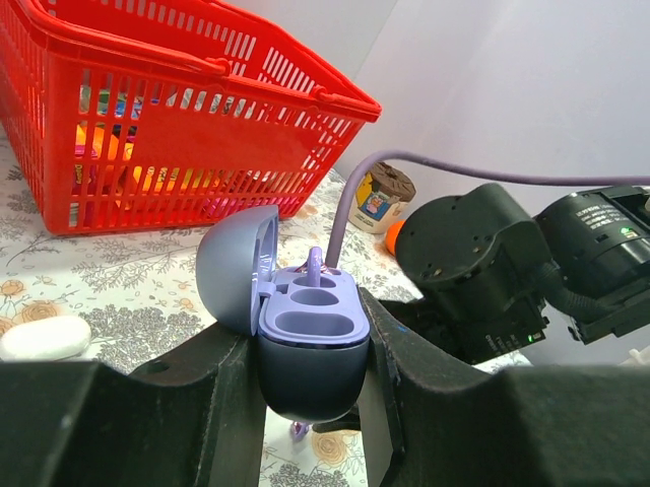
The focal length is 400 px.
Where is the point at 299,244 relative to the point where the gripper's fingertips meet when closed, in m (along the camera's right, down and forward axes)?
(-0.029, -0.023, 0.517)

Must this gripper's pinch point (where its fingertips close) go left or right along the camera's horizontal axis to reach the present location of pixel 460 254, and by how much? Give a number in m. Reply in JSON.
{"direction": "right", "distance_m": 0.075}

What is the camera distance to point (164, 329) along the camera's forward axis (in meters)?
0.421

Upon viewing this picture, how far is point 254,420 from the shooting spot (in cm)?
10.5

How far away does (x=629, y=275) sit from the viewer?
0.215m

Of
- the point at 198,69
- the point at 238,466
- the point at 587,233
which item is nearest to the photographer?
the point at 238,466

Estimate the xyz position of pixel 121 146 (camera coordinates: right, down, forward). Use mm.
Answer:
(-194, -100, 392)

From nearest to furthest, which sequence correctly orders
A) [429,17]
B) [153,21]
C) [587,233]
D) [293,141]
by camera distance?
[587,233] → [293,141] → [153,21] → [429,17]

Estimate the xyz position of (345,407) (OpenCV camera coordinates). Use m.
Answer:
(0.007, 0.040, 0.099)

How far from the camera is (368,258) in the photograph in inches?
29.00

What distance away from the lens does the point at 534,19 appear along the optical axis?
70.3 cm

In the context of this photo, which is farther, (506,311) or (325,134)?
(325,134)

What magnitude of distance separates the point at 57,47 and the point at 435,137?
2.379 feet

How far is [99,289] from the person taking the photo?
1.378ft

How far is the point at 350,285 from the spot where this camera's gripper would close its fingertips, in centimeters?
2.6

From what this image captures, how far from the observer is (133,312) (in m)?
0.418

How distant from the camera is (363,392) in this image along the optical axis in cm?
11.6

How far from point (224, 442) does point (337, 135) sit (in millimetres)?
548

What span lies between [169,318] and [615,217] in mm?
406

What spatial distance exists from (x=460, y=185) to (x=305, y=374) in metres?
0.813

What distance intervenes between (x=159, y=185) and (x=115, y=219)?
0.066 m

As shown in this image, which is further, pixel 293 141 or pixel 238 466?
pixel 293 141

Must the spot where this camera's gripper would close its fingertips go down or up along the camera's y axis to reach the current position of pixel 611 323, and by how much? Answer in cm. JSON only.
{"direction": "down", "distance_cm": 2.5}

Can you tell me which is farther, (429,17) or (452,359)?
(429,17)

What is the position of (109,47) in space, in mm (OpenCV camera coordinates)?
(-164, -158, 311)

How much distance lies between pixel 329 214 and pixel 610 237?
591 mm

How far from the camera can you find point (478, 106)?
78.7 cm
